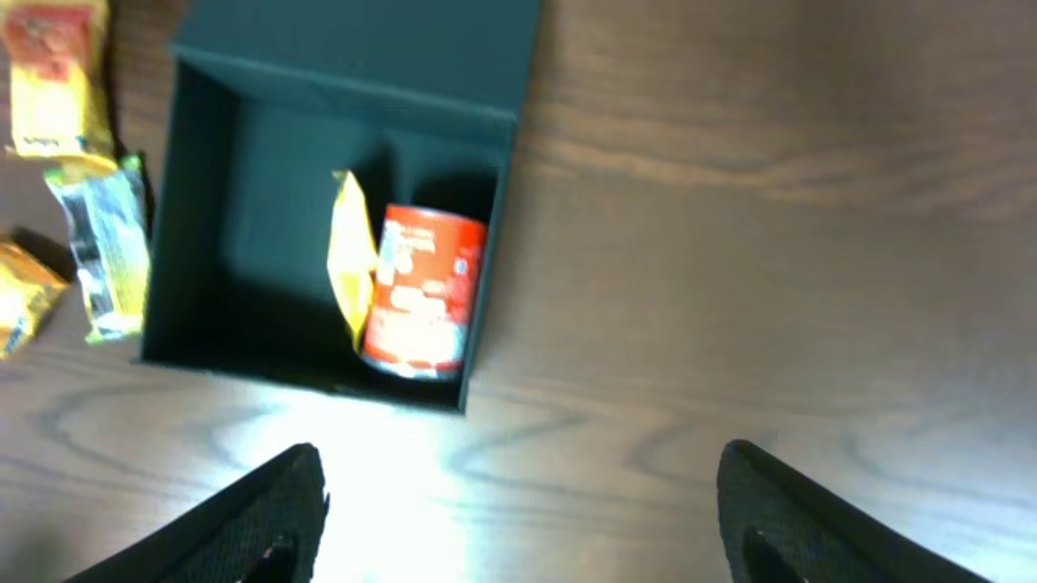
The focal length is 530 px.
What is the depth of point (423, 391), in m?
0.337
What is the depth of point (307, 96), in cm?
33.1
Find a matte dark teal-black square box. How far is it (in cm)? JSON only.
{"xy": [368, 88], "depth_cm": 29.8}
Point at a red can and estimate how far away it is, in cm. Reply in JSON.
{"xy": [433, 242], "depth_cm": 31.9}
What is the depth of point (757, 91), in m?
0.390
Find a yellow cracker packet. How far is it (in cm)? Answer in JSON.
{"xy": [29, 284], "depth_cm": 35.4}
